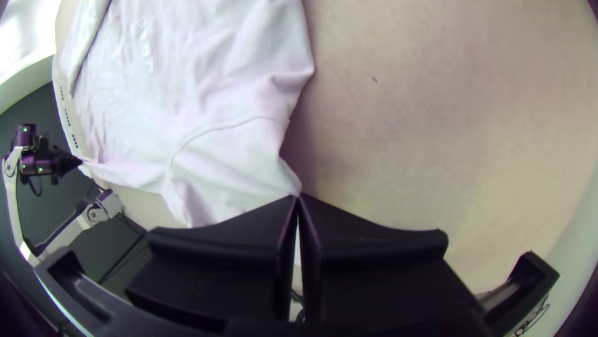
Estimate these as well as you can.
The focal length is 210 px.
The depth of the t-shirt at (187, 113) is 153 millimetres.
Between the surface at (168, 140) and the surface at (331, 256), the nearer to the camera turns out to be the surface at (331, 256).
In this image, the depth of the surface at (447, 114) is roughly 105 millimetres.
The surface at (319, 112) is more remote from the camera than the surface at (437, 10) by 52 millimetres.
